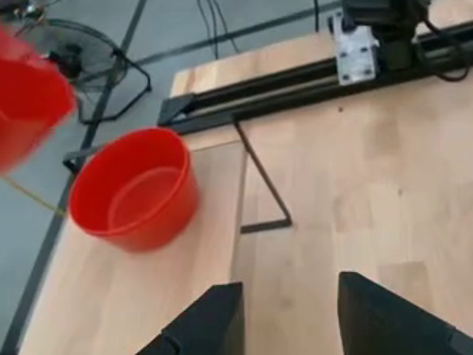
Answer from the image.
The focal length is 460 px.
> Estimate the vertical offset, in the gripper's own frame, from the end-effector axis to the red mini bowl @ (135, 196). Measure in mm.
86 down
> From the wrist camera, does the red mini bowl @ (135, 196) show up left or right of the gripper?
left
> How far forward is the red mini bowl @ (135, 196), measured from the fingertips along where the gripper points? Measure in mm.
324
